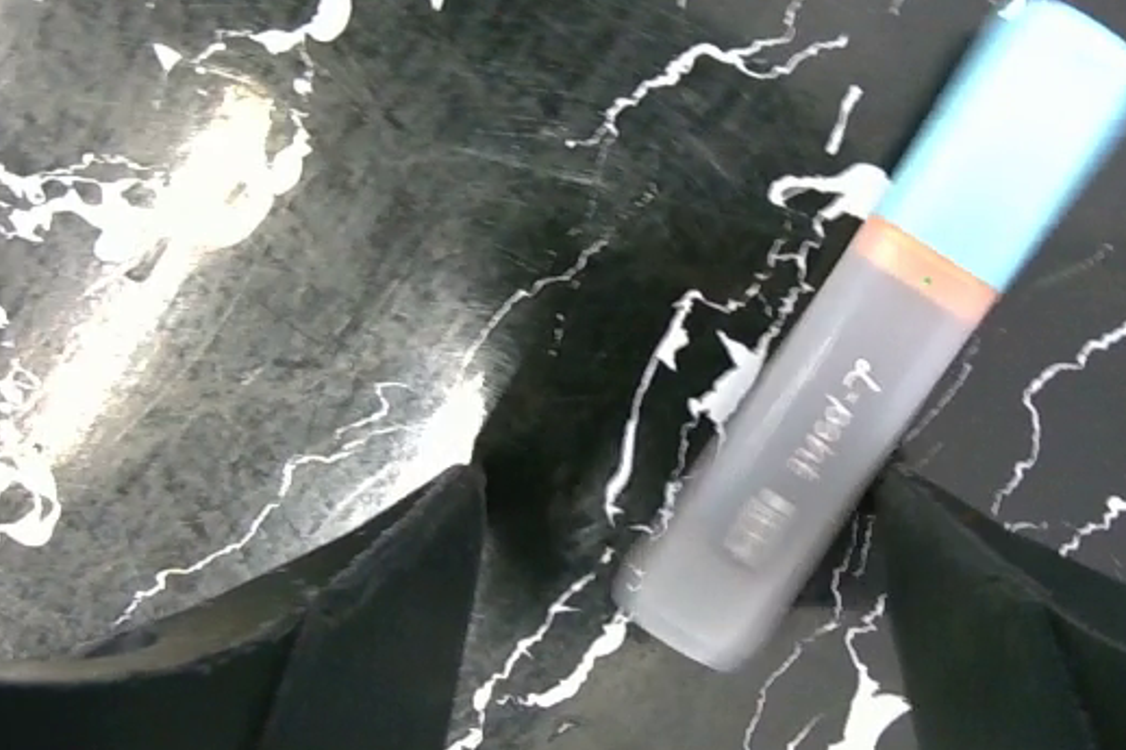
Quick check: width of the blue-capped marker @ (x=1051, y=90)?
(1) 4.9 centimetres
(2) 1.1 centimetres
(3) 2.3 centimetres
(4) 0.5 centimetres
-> (3) 2.3 centimetres
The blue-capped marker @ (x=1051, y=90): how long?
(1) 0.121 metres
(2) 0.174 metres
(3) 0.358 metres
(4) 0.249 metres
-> (1) 0.121 metres
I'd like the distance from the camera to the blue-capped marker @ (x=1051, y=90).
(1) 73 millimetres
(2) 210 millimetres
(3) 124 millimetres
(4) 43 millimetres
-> (3) 124 millimetres
